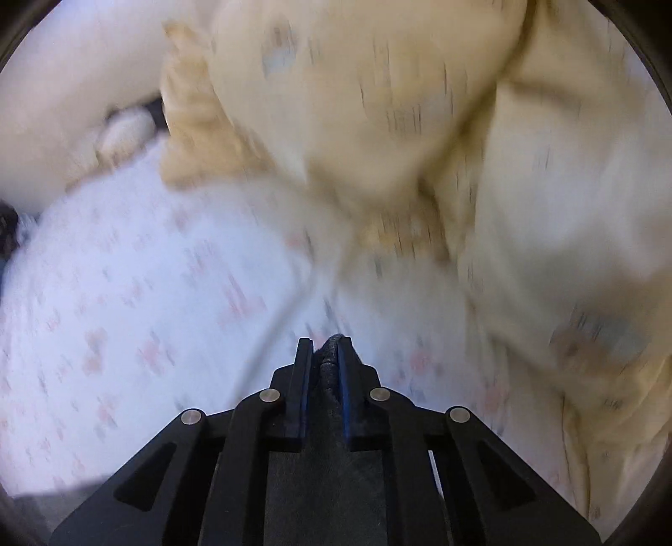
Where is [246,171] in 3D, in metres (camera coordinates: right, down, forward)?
(-0.126, -0.174, 0.371)

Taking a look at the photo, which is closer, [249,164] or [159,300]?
[159,300]

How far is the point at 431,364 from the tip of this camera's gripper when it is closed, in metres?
0.102

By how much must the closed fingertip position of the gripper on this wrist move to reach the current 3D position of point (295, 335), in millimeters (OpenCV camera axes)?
(-26, 8, 83)

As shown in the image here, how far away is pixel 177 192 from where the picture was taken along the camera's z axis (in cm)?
38.3

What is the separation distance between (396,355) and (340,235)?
137 millimetres

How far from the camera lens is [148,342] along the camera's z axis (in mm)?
223

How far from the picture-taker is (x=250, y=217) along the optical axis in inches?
12.01

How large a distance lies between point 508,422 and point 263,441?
193 millimetres

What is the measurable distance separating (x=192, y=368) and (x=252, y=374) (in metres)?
0.061

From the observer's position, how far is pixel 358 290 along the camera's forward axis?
0.230m

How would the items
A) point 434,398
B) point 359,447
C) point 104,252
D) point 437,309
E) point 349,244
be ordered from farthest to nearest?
point 104,252
point 349,244
point 437,309
point 434,398
point 359,447

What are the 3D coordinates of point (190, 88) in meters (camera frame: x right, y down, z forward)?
(-0.206, -0.295, 0.272)

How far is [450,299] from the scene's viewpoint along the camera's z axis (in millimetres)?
214

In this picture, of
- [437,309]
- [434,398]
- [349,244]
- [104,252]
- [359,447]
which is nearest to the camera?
[359,447]

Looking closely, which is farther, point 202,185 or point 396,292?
point 202,185

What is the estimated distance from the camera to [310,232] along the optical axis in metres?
0.278

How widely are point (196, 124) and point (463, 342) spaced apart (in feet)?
1.479

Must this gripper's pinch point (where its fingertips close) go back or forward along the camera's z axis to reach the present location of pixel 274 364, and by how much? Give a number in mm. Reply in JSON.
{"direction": "forward", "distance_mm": 70}

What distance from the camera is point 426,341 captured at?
0.196 m

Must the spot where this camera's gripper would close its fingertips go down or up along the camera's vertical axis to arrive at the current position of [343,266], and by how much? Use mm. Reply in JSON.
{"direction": "up", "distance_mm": 52}

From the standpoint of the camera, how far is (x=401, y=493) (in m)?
0.040

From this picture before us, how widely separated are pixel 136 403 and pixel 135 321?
0.100 metres

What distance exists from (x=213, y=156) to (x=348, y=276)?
0.310 metres

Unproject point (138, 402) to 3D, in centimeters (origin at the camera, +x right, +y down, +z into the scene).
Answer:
(-18.3, 11.7, 18.5)

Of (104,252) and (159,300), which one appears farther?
(104,252)

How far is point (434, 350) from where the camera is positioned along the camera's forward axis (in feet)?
0.626
